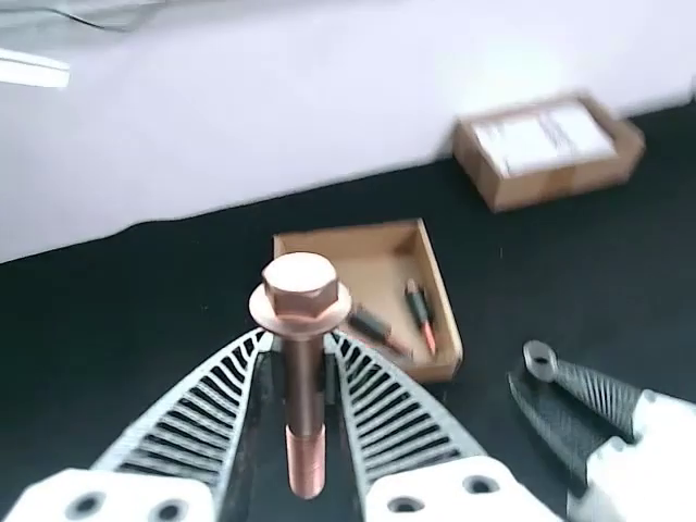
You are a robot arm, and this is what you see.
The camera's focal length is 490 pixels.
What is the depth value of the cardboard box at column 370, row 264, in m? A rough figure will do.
0.53 meters
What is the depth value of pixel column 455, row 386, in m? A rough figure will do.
0.44 meters
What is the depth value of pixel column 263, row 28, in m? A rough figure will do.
0.45 meters
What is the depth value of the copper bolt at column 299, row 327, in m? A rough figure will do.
0.11 meters
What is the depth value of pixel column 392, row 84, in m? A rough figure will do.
0.54 meters
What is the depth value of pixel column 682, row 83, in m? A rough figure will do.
0.72 meters
